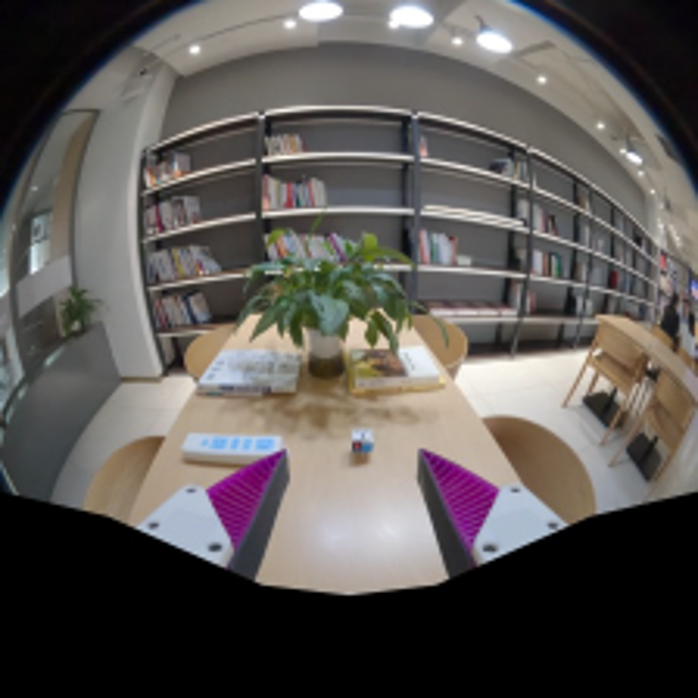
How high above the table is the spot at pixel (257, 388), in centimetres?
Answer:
It's 2.7cm up.
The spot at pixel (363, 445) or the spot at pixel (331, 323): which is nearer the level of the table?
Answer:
It's the spot at pixel (363, 445).
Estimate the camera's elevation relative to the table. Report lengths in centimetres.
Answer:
The camera is at 37.2cm.
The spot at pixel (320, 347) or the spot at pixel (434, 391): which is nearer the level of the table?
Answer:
It's the spot at pixel (434, 391).
